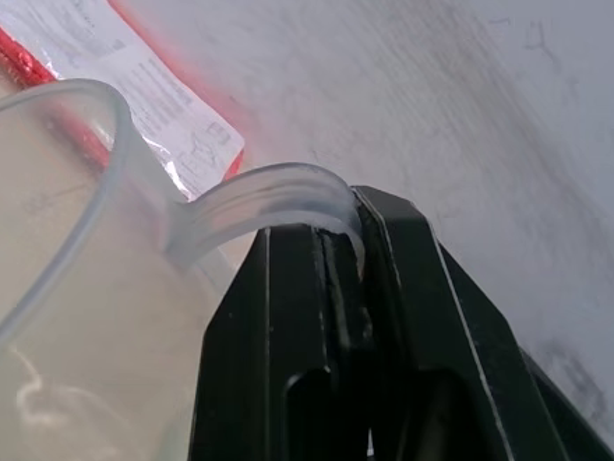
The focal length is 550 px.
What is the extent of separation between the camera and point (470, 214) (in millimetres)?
599

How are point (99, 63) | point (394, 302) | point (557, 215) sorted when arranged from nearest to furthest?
point (394, 302) → point (99, 63) → point (557, 215)

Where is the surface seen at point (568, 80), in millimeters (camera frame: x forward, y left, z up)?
(522, -246, 141)

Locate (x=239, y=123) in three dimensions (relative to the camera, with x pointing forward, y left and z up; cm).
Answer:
(55.9, 7.0, 10.9)

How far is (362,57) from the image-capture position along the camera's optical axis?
0.523 m

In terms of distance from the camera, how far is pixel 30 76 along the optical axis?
0.371 metres

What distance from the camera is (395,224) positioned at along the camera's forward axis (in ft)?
0.239

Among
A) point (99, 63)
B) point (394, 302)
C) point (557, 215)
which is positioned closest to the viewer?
point (394, 302)

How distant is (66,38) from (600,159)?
51.1cm

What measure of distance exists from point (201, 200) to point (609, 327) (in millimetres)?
702

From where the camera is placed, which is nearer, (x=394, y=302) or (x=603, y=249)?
(x=394, y=302)

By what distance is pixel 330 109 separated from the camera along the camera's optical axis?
54.9cm

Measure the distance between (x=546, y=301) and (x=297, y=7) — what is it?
0.435 meters

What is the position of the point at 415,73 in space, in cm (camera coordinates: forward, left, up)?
(52.7, -10.3, 15.0)

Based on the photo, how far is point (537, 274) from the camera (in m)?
0.634

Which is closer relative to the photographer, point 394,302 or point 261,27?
point 394,302

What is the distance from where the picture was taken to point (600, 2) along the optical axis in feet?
1.592

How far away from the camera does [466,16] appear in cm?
49.9

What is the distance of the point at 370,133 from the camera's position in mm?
560

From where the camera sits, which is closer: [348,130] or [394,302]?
[394,302]

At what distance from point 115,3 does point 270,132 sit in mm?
190

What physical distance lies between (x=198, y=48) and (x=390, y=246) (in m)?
0.500
